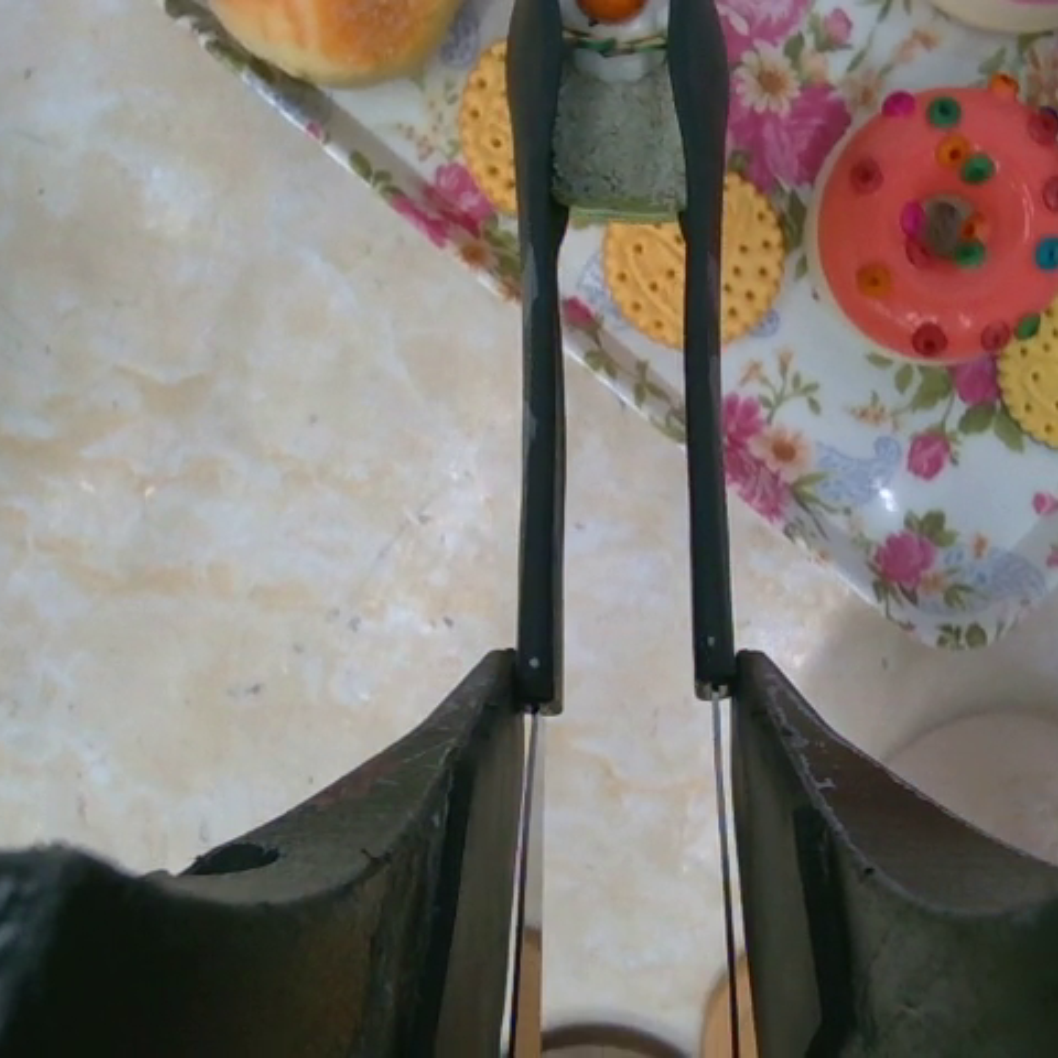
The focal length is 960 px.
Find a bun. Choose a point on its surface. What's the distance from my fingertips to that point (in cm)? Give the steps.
Where the fingertips would meet: pixel (631, 667), depth ≈ 14.9 cm
Bun: pixel (342, 42), depth ≈ 22.2 cm
Ahead = object depth - fingertip depth = 22.2 - 14.9 = 7.3 cm
Right of the fingertips ≈ -7.0 cm
Down from the fingertips ≈ -13.6 cm
Distance = √(ahead² + right² + down²) = √(7.3² + (-7.0)² + (-13.6)²) = 16.9 cm
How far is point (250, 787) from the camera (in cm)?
29.8
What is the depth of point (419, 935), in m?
0.07
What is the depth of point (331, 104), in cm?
25.0
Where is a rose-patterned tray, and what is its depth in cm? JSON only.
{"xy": [887, 463], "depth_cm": 27.4}
